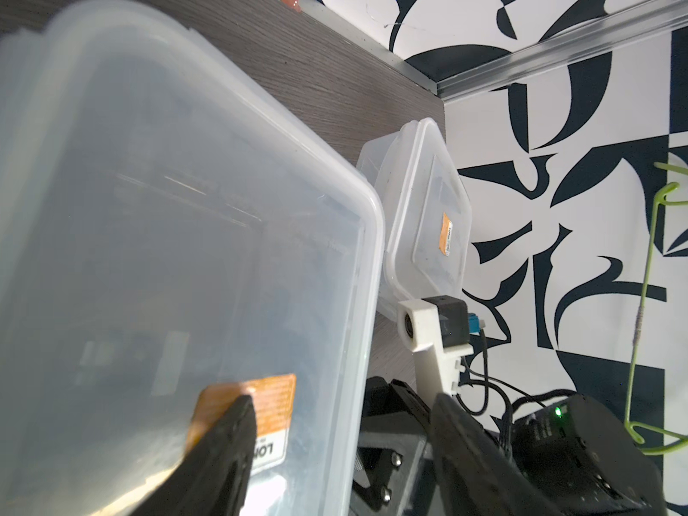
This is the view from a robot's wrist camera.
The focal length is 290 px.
How far is the orange sticker @ 445,235 from the end of the gripper fingers, in m?
Answer:
0.253 m, roughly.
how far r the fingers from the lid @ 428,212
[m]
Answer:
Estimated at 0.220 m.
